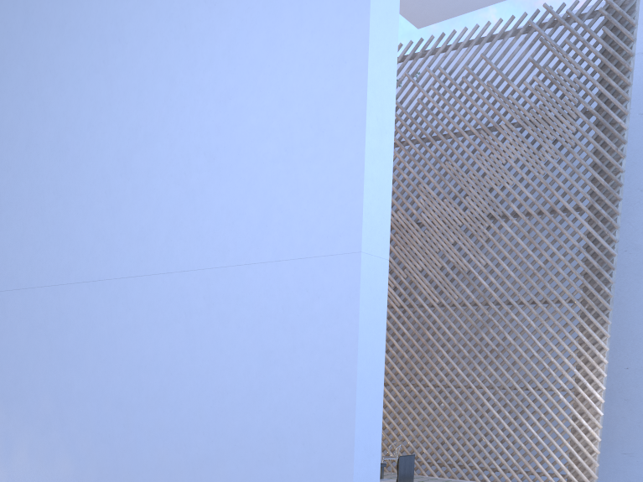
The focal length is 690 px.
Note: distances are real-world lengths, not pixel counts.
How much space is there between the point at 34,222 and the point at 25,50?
947mm

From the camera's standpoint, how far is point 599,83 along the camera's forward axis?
6558 millimetres

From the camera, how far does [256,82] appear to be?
132 inches

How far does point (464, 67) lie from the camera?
23.8 ft

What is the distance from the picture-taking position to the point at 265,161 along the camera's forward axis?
3247 mm

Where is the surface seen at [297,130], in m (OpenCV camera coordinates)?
(-0.10, -0.42, 3.15)

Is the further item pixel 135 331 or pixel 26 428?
pixel 26 428

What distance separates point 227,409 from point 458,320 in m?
3.94

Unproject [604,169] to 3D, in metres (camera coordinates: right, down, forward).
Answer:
(2.38, -0.56, 6.28)

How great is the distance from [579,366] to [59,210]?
14.3 ft

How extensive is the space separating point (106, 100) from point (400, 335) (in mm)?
3842

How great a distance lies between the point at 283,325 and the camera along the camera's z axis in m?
3.03

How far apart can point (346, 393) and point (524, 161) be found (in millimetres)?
4462

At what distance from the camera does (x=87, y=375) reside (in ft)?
12.9

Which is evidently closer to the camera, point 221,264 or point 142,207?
point 221,264

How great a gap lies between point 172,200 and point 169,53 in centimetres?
66

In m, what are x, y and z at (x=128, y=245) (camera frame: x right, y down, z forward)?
(-0.99, 0.04, 3.80)

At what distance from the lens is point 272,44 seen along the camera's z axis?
10.9 feet

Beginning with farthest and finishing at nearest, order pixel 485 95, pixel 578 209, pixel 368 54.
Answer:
pixel 485 95, pixel 578 209, pixel 368 54

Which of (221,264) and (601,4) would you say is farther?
(601,4)

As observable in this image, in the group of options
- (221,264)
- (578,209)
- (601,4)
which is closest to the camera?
(221,264)

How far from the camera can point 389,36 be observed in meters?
3.09

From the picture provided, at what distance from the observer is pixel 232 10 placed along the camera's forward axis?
11.5 ft
